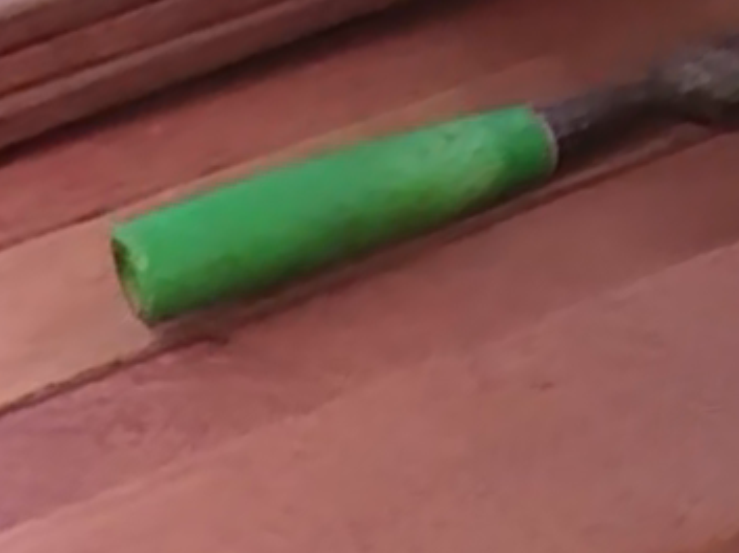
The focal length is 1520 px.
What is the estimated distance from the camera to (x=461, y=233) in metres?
0.371

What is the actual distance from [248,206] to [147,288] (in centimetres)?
3.1

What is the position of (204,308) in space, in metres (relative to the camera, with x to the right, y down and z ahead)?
(-0.038, 0.007, 0.348)

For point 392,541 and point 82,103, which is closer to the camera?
point 392,541

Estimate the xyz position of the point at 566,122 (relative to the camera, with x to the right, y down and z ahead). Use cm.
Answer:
(5.0, -3.9, 38.5)

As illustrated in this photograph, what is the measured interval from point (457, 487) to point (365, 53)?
0.774ft

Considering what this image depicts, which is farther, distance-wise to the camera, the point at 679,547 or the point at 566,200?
the point at 566,200

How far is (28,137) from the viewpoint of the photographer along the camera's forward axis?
433 mm

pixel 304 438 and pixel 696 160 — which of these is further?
pixel 696 160

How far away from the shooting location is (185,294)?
34.5cm

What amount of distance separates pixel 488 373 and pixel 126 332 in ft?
0.361

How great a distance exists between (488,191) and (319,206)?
4.5cm

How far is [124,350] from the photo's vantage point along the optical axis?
34.9 cm

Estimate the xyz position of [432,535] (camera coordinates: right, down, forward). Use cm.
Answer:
(1.0, 4.1, 24.1)

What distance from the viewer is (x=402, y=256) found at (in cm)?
36.5

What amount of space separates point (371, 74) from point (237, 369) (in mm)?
143

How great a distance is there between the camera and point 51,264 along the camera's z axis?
384 mm

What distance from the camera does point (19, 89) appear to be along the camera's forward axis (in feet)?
1.405

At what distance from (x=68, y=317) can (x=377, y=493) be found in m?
0.135

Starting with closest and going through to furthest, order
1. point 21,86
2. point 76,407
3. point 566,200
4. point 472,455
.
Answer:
point 472,455
point 76,407
point 566,200
point 21,86

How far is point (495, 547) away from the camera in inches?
9.32

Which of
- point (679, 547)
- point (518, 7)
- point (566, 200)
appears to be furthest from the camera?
point (518, 7)

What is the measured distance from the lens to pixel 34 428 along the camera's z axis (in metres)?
0.333
